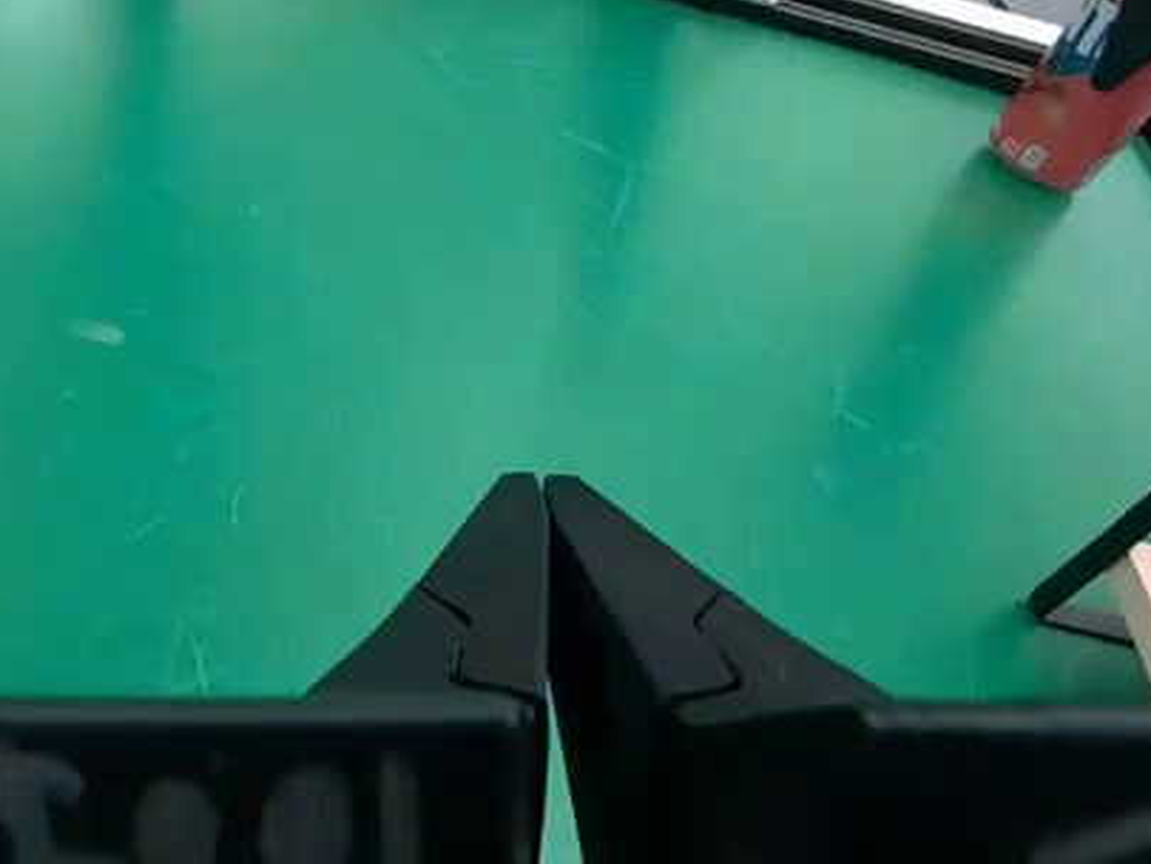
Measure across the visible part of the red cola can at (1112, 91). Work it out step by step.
Actual size: about 6.7 cm
Endpoints: (1056, 43), (1147, 121)
Size in pixels = sqrt((1147 - 1056)^2 + (121 - 43)^2) = 120 px
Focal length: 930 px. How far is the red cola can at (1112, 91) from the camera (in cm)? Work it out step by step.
Distance = focal length * actual size / size in pixels = 930 * 6.7 / 120 = 51.9 cm
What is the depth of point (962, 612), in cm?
32.4
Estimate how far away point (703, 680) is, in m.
0.062
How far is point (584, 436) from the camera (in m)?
0.348
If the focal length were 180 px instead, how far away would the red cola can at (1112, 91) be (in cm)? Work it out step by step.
Distance = focal length * actual size / size in pixels = 180 * 6.7 / 120 = 10.1 cm
